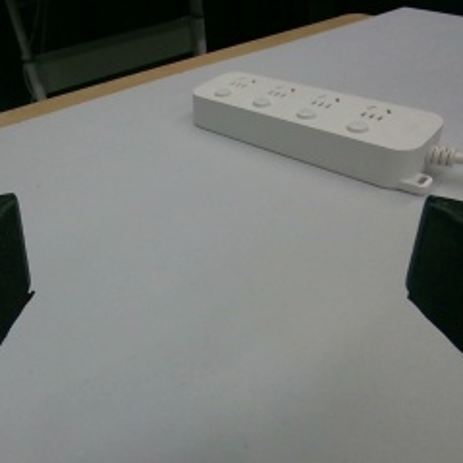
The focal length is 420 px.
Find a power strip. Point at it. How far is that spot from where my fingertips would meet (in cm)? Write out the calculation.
Where the fingertips would meet: at (226, 239), depth ≈ 11.2 cm
Power strip: at (363, 137), depth ≈ 29.5 cm
Ahead = object depth − fingertip depth = 29.5 − 11.2 = 18.3 cm
Right of the fingertips ≈ 11.3 cm
Down from the fingertips ≈ -6.8 cm
Straight-line distance = √(ahead² + right² + down²) = √(18.3² + 11.3² + (-6.8)²) = 22.6 cm
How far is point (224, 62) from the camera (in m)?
0.556
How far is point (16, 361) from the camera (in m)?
0.214
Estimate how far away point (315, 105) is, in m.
0.343
